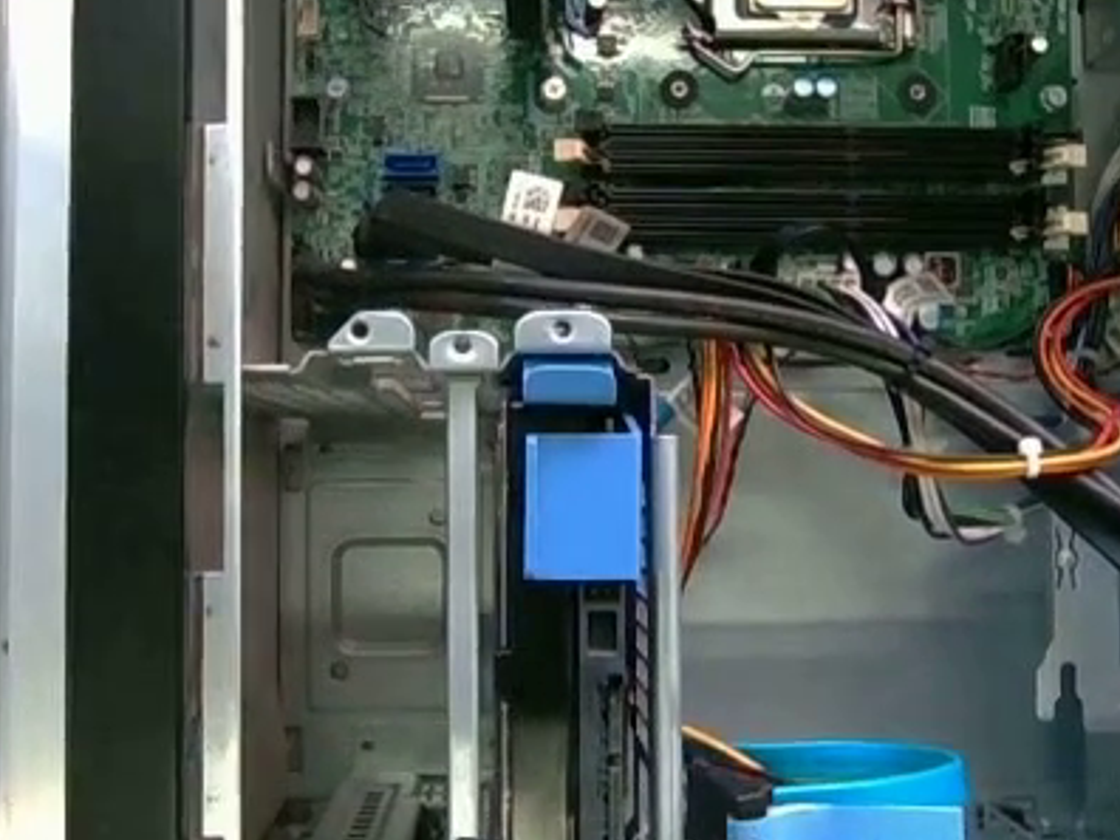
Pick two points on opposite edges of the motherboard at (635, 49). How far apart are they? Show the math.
Physical size ≈ 24.7 cm
Edge pixels: (289, 49), (1073, 49)
Size in pixels = 1073 - 289 = 784 px
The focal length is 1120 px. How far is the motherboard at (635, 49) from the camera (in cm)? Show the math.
Depth = focal length · physical size / size in pixels = 1120 · 24.7 / 784 = 35.3 cm
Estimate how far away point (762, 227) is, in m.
0.339
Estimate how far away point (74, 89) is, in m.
0.183
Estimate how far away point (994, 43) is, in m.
0.352
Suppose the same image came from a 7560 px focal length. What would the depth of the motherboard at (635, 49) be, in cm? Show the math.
Depth = focal length · physical size / size in pixels = 7560 · 24.7 / 784 = 238.2 cm
